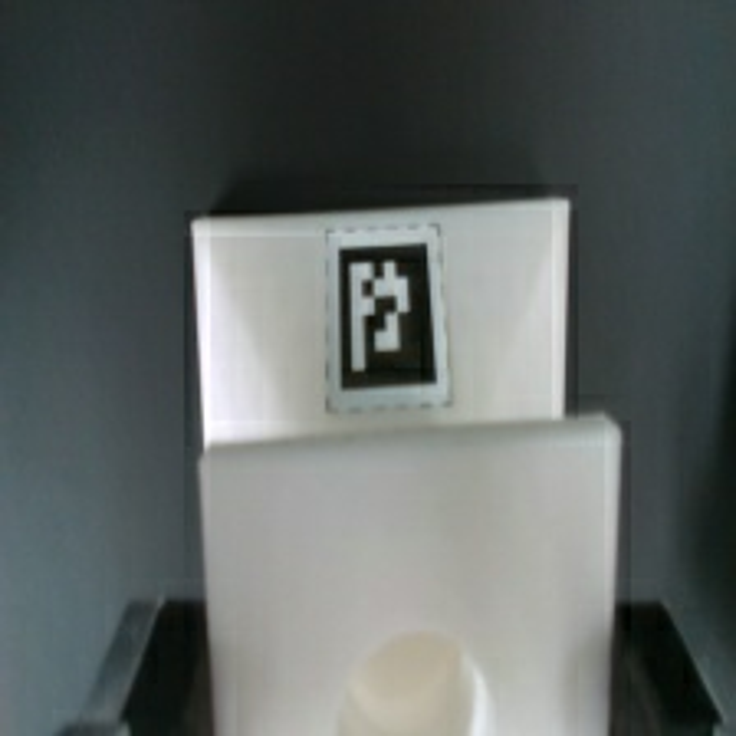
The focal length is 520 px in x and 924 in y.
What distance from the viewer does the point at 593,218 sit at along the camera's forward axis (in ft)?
0.430

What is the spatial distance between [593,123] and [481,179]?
2.8 cm

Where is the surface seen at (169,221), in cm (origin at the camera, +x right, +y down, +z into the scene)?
(-4.9, -1.9, 12.5)

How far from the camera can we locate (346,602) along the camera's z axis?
82 mm

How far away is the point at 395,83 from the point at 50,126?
0.266 ft

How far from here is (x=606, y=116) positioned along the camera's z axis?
0.421 feet

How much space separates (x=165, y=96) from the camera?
0.400ft

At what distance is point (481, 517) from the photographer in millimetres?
82

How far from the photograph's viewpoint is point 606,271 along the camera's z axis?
0.133 meters

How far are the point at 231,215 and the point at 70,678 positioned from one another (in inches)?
3.21

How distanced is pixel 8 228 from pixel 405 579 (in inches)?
4.23

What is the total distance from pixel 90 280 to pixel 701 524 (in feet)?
0.535

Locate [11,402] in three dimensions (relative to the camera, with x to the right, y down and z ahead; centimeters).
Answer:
(-8.9, 0.6, 12.8)

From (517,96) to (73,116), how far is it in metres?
0.105

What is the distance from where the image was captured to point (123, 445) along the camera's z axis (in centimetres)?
13.1

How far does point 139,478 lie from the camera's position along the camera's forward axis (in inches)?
5.20

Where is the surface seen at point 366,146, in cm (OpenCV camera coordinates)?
(-0.2, -3.0, 12.6)

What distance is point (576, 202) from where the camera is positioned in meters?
0.130
